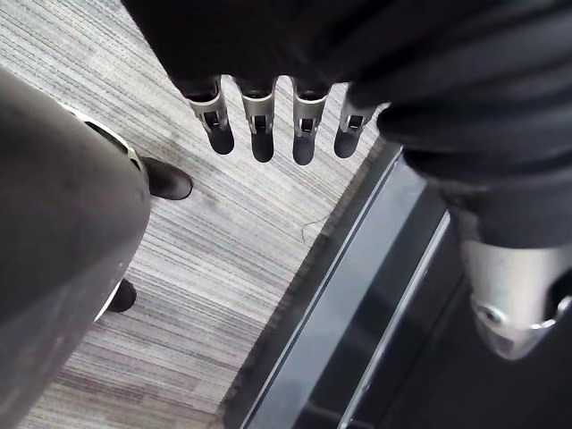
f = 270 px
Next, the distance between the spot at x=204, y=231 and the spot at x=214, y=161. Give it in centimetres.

Straight line: 14.2 centimetres.

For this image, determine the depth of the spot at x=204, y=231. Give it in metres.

It's roughly 0.554 metres from the lens.

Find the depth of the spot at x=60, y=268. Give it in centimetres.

Around 10.7 centimetres.

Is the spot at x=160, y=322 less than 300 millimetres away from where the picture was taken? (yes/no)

no

